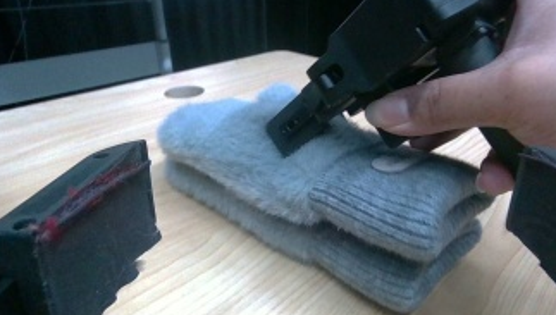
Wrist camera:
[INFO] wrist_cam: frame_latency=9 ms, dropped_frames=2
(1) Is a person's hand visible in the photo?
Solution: Yes, it is.
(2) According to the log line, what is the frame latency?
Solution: The frame latency is 9 ms.
(3) What's the camera's distance to the spot at <419, 272>?
Solution: around 0.171 m
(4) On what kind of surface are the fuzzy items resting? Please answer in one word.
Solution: Table
(5) how far past the ribbed cuff at pixel <396, 214> is the spot at <353, 302>, depth-wise
Solution: around 0.032 m
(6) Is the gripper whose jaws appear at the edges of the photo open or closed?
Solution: It is open.
